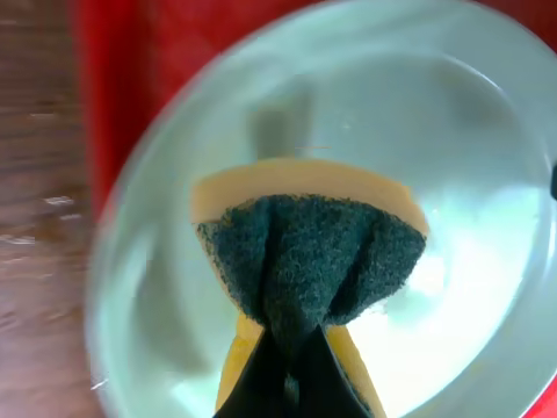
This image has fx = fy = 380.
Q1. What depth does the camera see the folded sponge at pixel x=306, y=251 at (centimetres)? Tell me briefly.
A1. Around 8.1 cm.

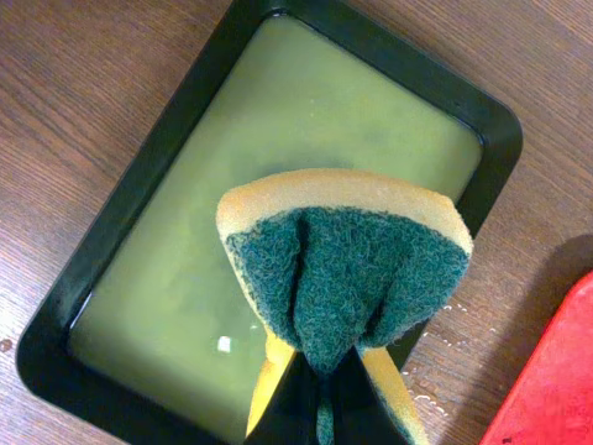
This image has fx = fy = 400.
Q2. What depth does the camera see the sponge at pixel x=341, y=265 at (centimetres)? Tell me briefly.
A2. Around 7.9 cm.

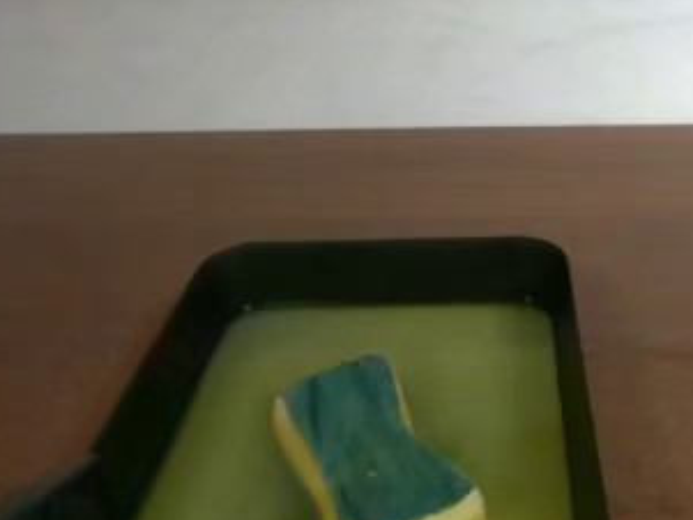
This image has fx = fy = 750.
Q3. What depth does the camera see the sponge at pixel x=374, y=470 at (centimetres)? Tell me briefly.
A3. Around 28.3 cm.

